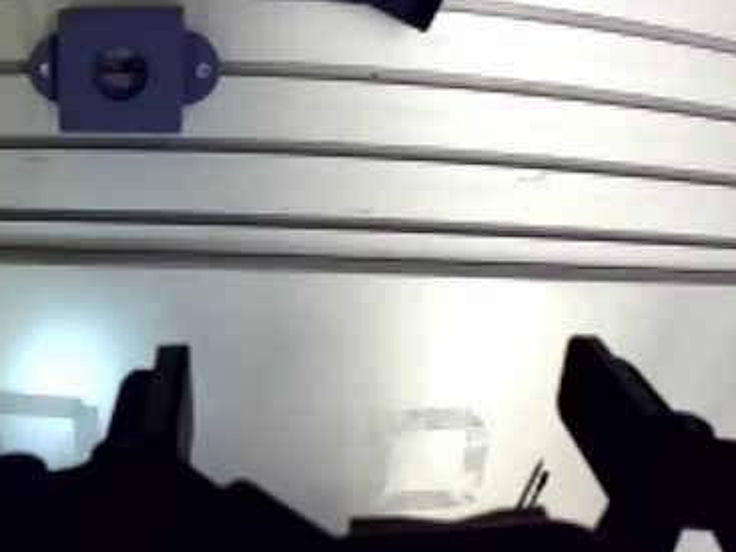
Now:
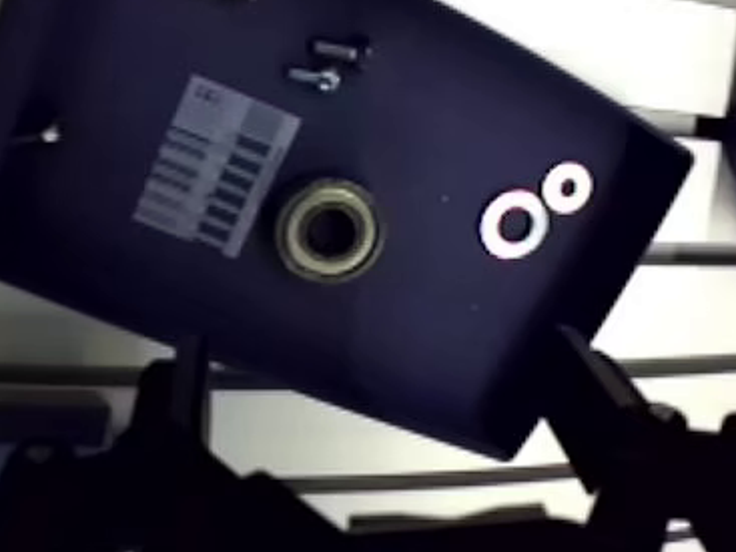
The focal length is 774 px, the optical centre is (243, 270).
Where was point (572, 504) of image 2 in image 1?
[485, 112]
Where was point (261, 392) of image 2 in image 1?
out of view
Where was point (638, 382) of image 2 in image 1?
[516, 20]
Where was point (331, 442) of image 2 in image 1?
[319, 37]
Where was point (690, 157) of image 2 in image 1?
out of view
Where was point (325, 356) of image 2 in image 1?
out of view
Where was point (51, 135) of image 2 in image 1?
out of view
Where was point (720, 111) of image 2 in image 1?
out of view
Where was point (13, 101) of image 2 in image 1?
out of view
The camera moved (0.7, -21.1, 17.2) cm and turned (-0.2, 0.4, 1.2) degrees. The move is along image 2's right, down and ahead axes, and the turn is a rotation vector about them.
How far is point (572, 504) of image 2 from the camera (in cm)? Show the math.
Same point in image 1: (485, 112)
Lens distortion: too large to triangulate
Estimated depth ~ 30.7 cm
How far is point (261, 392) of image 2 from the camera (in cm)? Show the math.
Same point in image 1: out of view, so can't triangulate
Estimated depth ~ 27.8 cm
